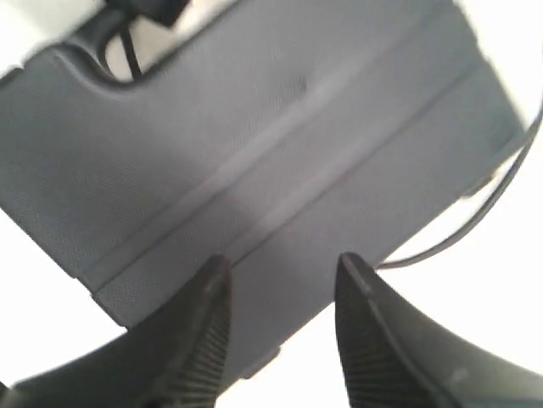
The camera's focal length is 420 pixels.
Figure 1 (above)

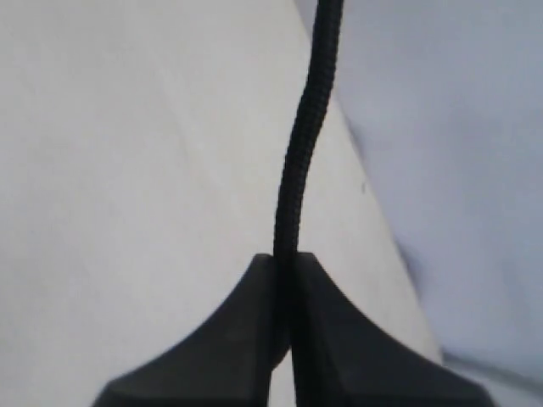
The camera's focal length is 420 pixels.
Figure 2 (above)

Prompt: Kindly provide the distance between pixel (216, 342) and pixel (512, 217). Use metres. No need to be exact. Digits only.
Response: 0.35

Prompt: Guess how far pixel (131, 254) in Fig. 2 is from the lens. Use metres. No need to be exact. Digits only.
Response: 0.27

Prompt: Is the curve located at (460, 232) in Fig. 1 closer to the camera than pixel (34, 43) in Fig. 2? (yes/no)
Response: no

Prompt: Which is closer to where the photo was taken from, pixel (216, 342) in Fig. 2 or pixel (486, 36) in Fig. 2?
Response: pixel (216, 342) in Fig. 2

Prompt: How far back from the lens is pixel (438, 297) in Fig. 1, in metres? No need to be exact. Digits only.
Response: 0.32

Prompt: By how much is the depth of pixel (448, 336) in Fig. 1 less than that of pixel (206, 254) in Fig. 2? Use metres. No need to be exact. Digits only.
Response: 0.23

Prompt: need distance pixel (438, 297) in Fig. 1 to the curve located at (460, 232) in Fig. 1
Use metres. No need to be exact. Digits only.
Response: 0.05

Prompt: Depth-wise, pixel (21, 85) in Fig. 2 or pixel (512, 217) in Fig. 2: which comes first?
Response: pixel (21, 85) in Fig. 2

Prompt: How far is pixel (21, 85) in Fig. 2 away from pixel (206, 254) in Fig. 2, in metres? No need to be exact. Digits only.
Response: 0.16

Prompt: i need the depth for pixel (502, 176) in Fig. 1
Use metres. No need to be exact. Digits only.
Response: 0.32

